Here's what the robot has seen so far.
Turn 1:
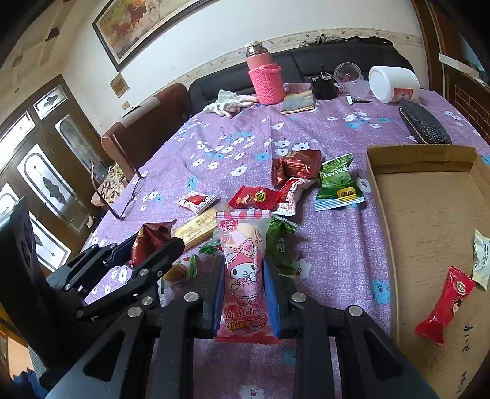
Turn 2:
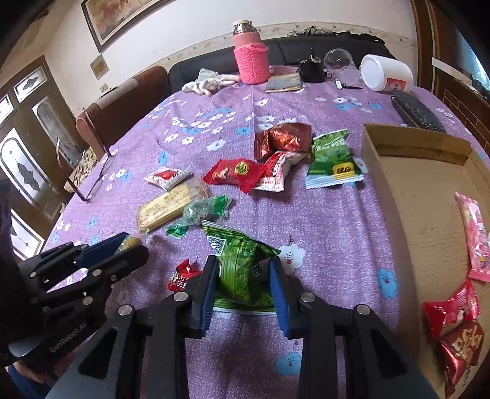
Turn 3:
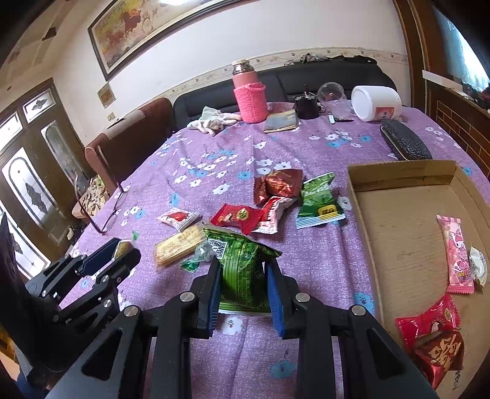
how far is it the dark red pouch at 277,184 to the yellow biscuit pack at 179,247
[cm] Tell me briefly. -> About 14 cm apart.
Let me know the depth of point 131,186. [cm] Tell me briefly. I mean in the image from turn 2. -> Close to 25 cm.
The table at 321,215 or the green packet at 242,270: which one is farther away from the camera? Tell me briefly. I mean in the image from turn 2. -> The table is more distant.
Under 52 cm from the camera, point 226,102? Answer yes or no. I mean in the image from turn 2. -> yes
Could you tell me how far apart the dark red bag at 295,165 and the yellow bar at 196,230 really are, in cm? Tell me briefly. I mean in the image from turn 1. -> I get 14 cm.
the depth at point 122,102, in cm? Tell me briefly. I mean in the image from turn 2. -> The depth is 102 cm.
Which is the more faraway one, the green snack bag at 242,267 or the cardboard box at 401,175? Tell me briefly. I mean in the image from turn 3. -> The more distant is the cardboard box.
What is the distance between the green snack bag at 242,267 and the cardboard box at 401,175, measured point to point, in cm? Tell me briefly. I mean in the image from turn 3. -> approx 23 cm
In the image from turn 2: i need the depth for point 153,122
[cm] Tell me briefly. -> I'd say 41 cm.
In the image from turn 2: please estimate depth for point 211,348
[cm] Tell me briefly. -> 10 cm.
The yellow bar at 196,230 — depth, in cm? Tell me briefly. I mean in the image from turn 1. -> About 23 cm.
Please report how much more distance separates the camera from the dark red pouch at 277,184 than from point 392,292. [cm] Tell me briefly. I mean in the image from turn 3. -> Roughly 11 cm.
